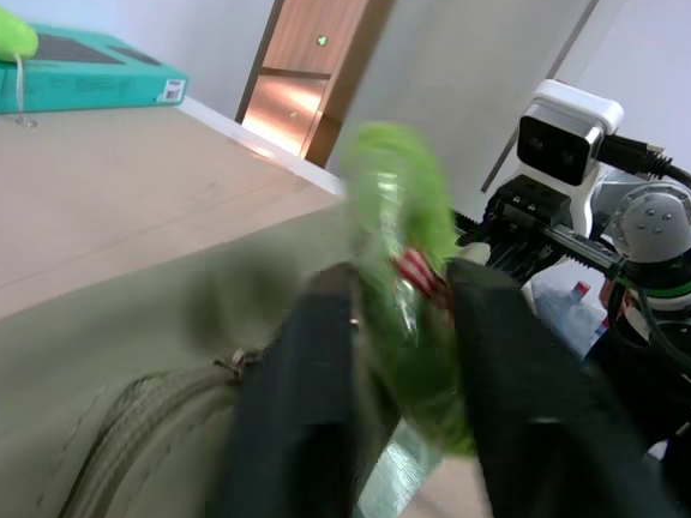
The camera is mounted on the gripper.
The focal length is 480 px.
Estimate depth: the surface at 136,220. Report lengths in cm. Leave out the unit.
41.3
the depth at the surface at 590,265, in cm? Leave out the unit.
25.5
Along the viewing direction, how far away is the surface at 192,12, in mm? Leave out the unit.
867
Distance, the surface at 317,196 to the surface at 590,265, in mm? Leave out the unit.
448
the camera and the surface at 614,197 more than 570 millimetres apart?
No
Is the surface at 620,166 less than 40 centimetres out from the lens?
Yes
